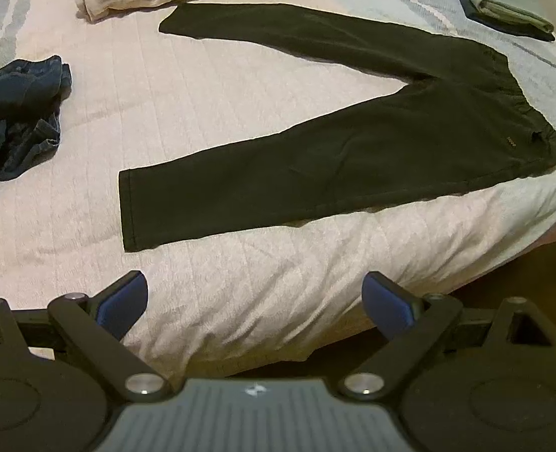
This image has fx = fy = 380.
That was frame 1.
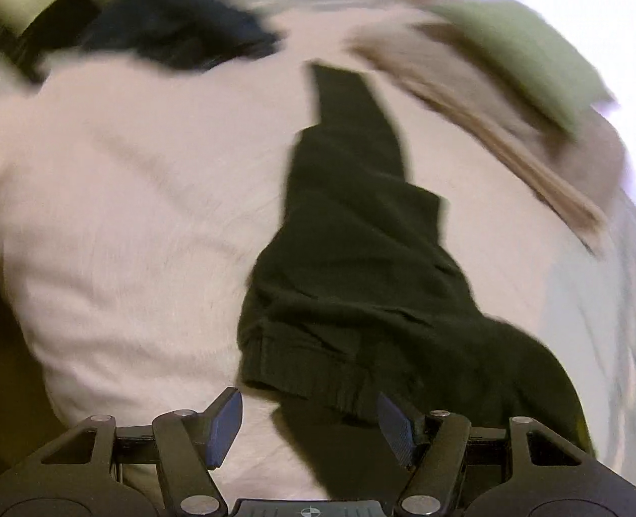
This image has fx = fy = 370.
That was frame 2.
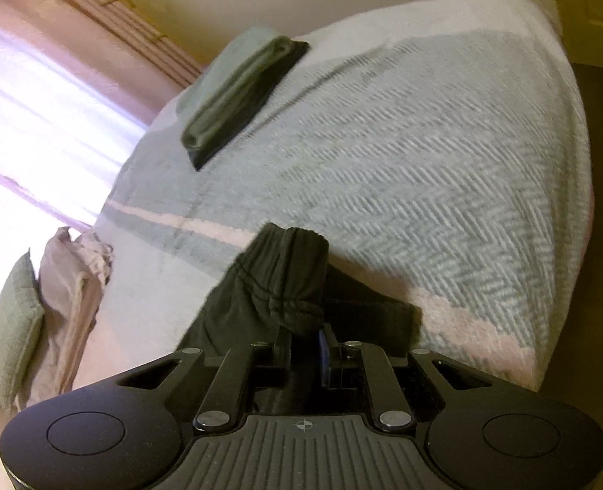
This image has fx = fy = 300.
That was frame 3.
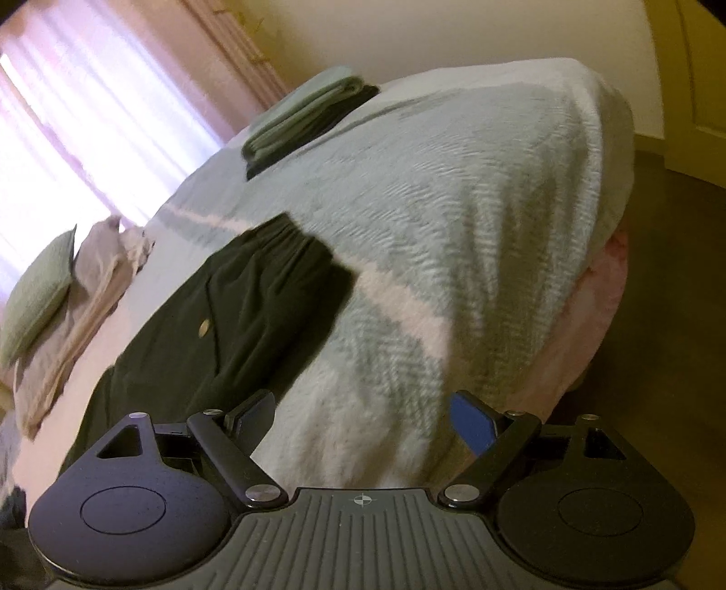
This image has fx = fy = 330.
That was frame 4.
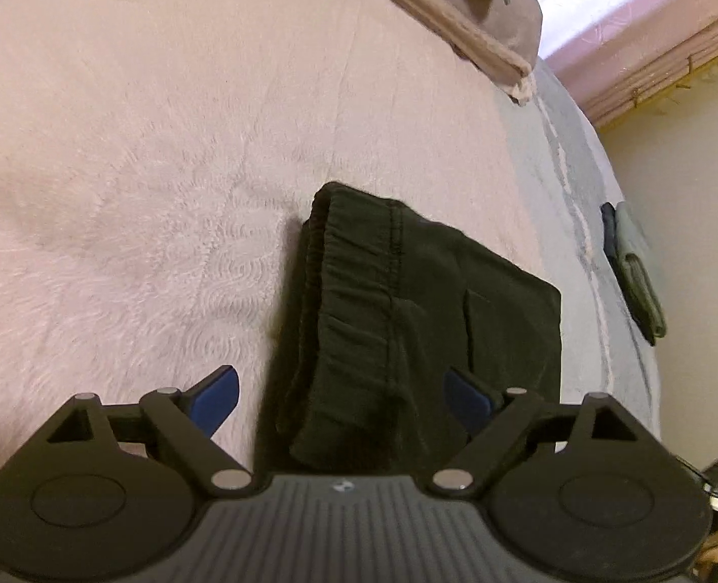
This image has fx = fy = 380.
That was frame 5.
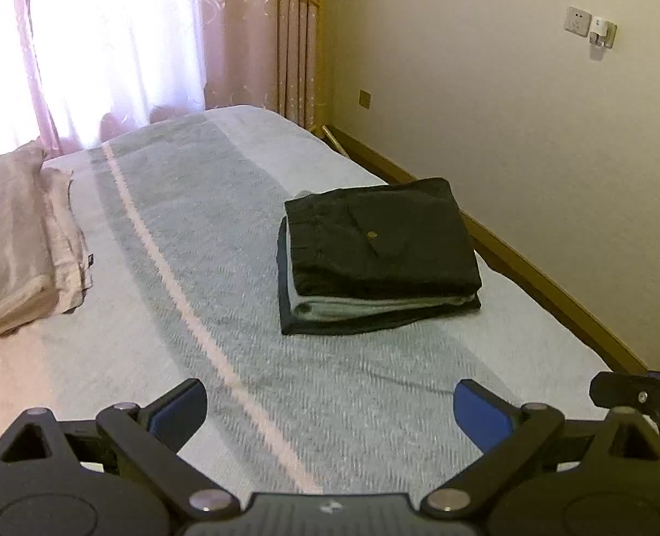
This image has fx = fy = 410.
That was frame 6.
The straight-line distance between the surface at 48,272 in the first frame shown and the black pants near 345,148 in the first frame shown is 479 mm.
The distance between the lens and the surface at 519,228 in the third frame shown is 150 mm.
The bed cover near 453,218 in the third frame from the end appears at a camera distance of 228 mm.
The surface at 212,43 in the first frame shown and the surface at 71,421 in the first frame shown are 775 mm apart.
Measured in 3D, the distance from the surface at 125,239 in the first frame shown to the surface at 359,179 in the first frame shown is 341 mm.
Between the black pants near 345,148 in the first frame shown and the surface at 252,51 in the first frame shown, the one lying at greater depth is the surface at 252,51 in the first frame shown.
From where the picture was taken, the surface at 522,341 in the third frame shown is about 129 mm away.
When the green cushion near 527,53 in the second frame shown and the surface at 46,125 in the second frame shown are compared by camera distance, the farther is the green cushion near 527,53 in the second frame shown.
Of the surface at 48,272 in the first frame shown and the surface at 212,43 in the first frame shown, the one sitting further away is the surface at 212,43 in the first frame shown.
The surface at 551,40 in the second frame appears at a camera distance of 672 mm.
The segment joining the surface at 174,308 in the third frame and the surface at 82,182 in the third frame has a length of 1491 mm.
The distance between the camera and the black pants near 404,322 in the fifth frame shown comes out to 213 mm.
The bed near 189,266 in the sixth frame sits 712 mm from the camera.
